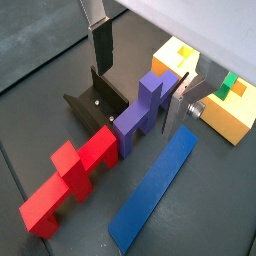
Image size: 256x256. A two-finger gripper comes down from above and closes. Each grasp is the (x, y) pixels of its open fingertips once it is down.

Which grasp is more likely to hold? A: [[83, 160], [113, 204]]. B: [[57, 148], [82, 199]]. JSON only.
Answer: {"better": "B", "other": "finger_hits_object"}

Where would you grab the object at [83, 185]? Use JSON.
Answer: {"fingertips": [[56, 149], [95, 181]]}

